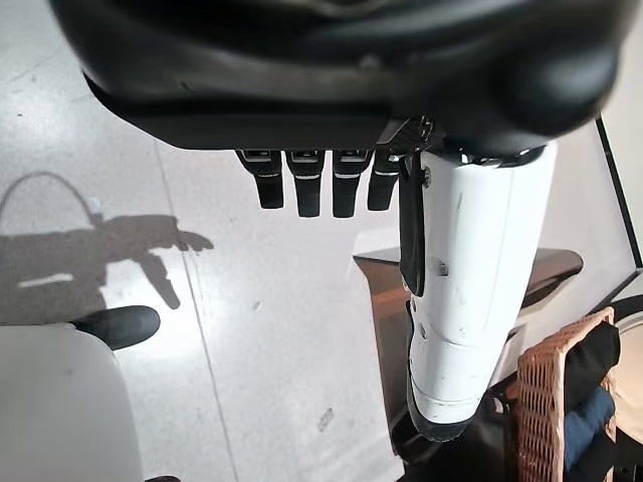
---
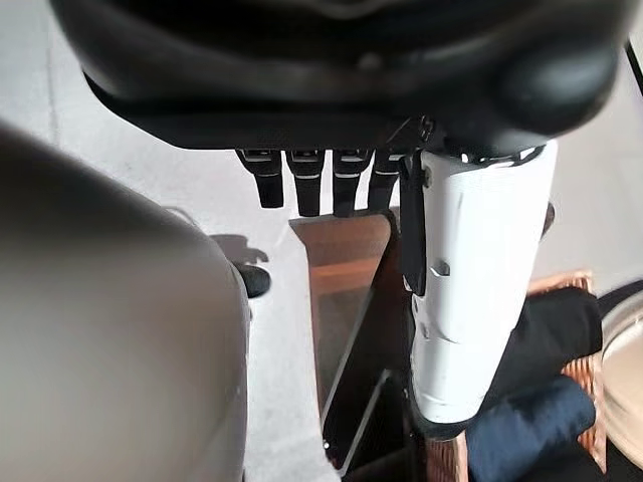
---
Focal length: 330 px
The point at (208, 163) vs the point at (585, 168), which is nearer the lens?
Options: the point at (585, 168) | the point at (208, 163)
the point at (208, 163)
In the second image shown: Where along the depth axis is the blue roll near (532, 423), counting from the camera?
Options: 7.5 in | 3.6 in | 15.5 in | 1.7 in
15.5 in
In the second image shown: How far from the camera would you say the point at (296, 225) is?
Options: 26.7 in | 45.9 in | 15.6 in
26.7 in
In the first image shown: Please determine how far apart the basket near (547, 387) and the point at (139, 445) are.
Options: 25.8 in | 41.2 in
25.8 in
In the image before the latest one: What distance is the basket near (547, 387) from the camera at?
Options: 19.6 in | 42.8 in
19.6 in
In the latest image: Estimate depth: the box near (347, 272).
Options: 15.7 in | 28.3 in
28.3 in
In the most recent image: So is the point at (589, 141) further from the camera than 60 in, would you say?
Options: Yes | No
No
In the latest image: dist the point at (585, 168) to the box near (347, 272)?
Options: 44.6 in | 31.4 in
31.4 in
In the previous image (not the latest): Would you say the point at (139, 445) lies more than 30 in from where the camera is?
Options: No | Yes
No
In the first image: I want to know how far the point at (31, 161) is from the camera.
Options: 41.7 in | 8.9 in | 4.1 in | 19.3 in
19.3 in
